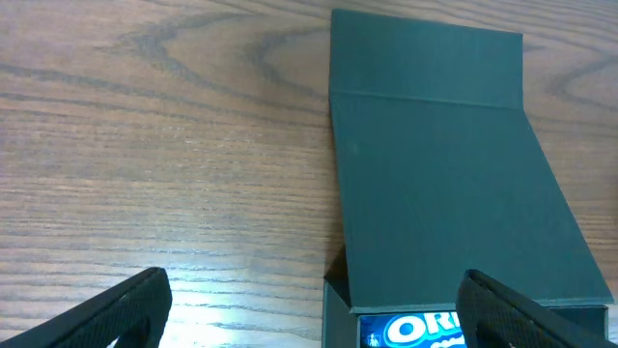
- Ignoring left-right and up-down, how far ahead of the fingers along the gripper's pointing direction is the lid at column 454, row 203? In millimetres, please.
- 138 mm in the pointing direction.
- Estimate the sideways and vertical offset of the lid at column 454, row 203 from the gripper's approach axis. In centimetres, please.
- Move the gripper 11.2 cm to the right and 5.5 cm down.
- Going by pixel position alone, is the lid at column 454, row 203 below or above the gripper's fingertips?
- In the 2D image, the lid at column 454, row 203 is above the gripper's fingertips.
